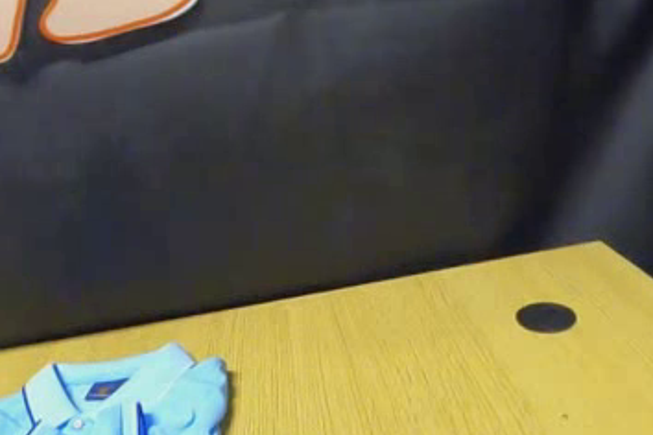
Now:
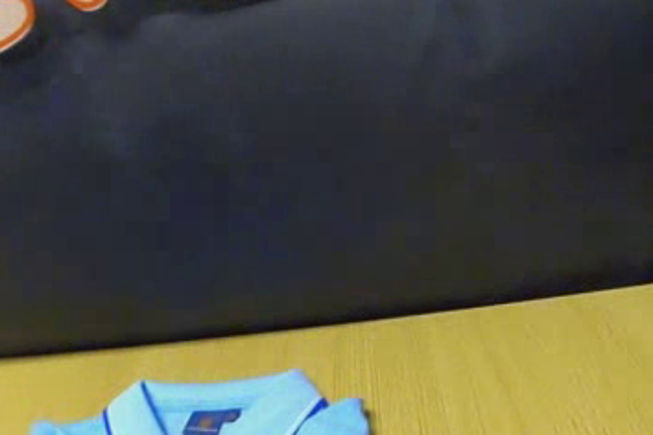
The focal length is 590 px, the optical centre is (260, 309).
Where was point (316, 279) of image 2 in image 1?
[193, 273]
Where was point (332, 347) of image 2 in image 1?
[209, 327]
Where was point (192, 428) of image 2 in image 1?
[93, 395]
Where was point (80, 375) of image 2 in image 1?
[4, 365]
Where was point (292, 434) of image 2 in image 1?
[168, 390]
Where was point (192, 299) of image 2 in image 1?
[94, 296]
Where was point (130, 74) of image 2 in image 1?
[32, 112]
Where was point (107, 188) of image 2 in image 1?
[19, 206]
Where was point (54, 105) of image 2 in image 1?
out of view
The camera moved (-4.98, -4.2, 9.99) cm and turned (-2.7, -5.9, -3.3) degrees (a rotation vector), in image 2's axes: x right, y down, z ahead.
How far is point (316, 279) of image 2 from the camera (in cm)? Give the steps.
In image 1: (193, 273)
Lens distortion: small
With the camera's turn undone = (193, 273) rotated by (2.7, 5.9, 3.3) degrees = (257, 243)
Shift in x = 257 - 316 = -59 px
Pixels from centre = 257 - 260 = -3 px
Depth = (focal length · move right - pixels from centre · move ahead) / shift = (590 · (-4.98) - (-3) · 9.99) / (-59) = (-2938.2 - (-29.97)) / (-59) = -2908.23 / (-59) = 49.3 cm
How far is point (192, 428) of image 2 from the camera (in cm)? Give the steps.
In image 1: (93, 395)
Lens distortion: too large to triangulate
Estimated depth ≈ 43.8 cm
